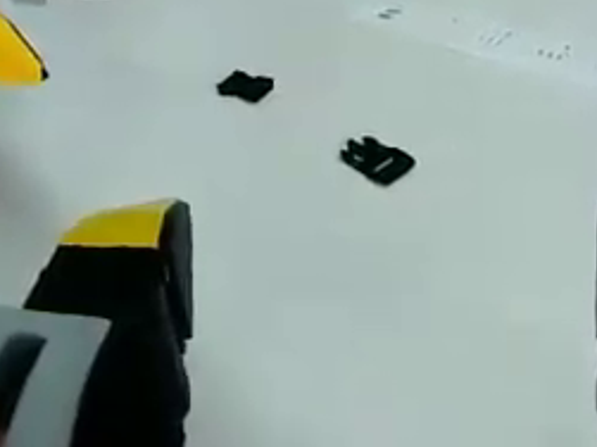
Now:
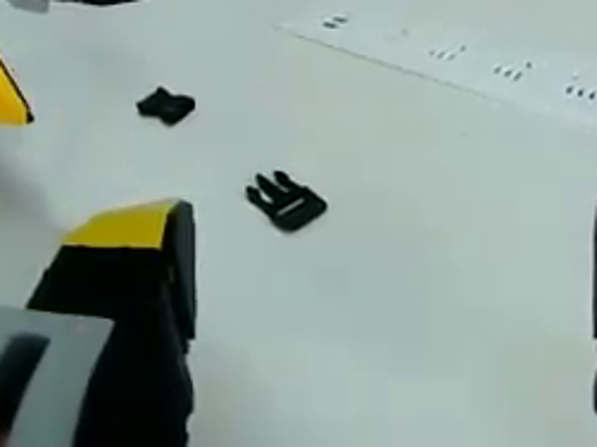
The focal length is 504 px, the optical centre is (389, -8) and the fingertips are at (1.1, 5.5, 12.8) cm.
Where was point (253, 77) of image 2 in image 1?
[309, 62]
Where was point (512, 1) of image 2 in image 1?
out of view
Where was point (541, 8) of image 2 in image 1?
[566, 1]
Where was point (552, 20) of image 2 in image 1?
[578, 11]
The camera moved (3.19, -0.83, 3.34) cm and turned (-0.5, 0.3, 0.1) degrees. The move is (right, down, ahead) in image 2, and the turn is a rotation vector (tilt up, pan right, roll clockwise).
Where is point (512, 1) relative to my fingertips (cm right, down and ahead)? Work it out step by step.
Match in image 1: out of view, so can't triangulate
Estimated depth ≈ 36.2 cm
Right of the camera ≈ 9.0 cm
Down from the camera ≈ 0.7 cm
Offset = (right, down, depth) − fingertips = (9.0, 0.7, 36.2) − (1.1, 5.5, 12.8) = (7.9, -4.8, 23.4) cm
Is that point where the fingertips would close? no
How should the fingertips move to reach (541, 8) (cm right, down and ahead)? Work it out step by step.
Match in image 1: (566, 1)
Lens distortion: too large to triangulate
Estimated depth ≈ 34.9 cm
Right of the camera ≈ 10.8 cm
Down from the camera ≈ 1.2 cm
Offset = (right, down, depth) − fingertips = (10.8, 1.2, 34.9) − (1.1, 5.5, 12.8) = (9.7, -4.3, 22.1) cm
Is that point where the fingertips would close? no
